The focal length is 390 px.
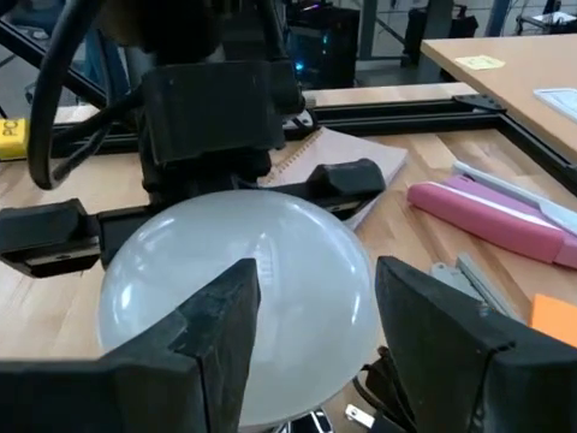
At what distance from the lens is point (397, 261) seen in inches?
4.02

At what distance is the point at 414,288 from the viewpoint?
8.4 cm

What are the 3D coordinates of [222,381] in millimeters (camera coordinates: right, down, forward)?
(-12, 30, 71)

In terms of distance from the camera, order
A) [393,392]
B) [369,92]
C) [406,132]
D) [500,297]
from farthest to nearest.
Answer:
1. [369,92]
2. [406,132]
3. [500,297]
4. [393,392]

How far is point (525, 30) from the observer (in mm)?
3215

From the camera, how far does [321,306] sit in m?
0.133

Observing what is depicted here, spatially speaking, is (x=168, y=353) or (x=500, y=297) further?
(x=500, y=297)

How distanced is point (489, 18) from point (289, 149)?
3127 millimetres

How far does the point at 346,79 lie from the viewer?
8.351 ft

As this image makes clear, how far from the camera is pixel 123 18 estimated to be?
0.165 m

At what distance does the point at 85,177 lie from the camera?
475 millimetres

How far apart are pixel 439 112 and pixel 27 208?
0.569 metres

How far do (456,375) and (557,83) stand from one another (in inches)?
33.14

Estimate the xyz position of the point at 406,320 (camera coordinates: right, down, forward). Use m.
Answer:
(0.026, 0.023, 0.087)

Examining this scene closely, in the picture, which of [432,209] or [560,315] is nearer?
[560,315]

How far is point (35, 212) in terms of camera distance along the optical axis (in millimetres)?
157

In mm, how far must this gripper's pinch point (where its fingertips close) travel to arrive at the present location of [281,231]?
44

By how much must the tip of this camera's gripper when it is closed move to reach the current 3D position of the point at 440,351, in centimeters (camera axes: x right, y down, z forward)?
(1.9, 0.7, -3.6)

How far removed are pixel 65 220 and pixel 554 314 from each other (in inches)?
13.47

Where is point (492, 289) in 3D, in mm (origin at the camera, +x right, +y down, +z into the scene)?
(154, 55, 296)

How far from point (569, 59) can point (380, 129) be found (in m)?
0.578

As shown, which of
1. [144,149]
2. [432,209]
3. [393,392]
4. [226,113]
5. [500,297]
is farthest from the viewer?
[432,209]

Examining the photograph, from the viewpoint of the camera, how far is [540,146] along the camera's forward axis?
492mm

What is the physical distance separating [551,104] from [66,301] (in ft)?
2.438

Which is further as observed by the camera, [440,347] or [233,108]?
[233,108]

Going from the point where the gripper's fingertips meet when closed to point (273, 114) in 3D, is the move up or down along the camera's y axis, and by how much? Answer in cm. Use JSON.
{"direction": "up", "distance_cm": 5.6}

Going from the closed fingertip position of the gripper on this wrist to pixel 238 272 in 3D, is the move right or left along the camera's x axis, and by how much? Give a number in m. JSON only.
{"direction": "left", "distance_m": 0.021}
